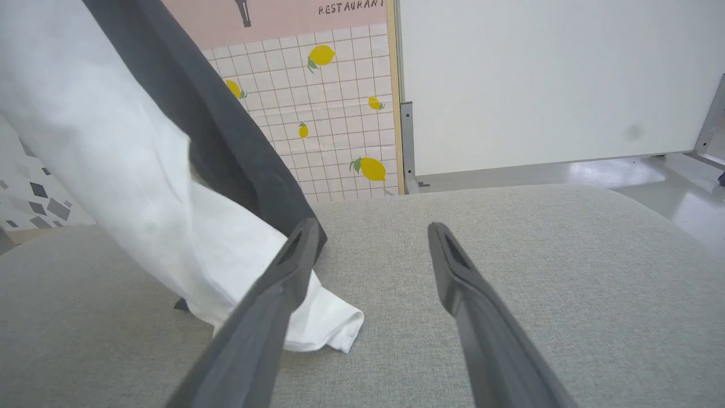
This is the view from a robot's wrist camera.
3D distance between pixel (299, 39) and pixel (305, 96) (m): 0.150
pixel (305, 96) camera depth (m): 0.835
pixel (558, 221)–pixel (419, 298) distance (m): 0.212
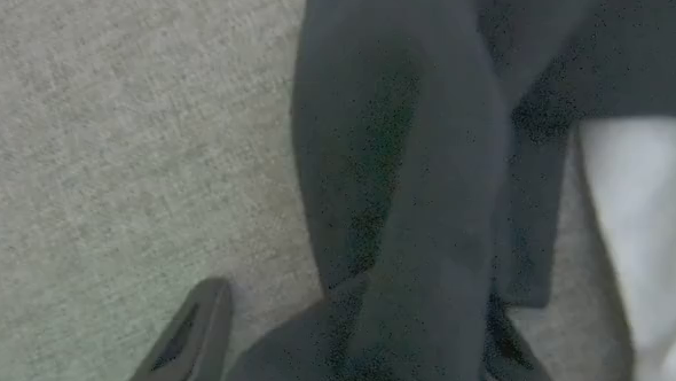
3D distance between pixel (264, 217) and pixel (33, 224) (m): 0.044
pixel (53, 343) camera depth (m): 0.098
pixel (290, 223)–pixel (259, 168) distance (m): 0.011
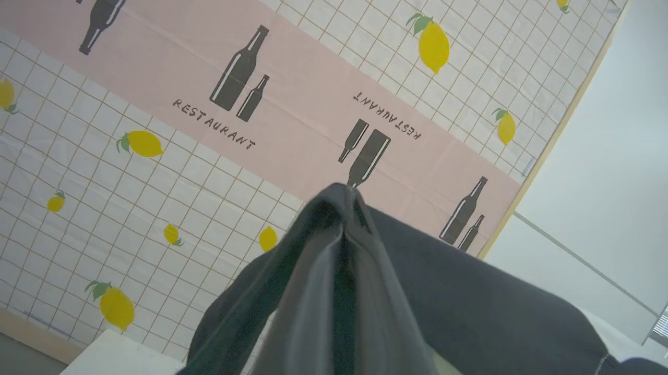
3D distance between pixel (433, 171) and pixel (427, 188) (m): 0.043
pixel (227, 239) camera depth (m): 0.576
pixel (438, 120)–pixel (227, 239) distance (m): 0.560
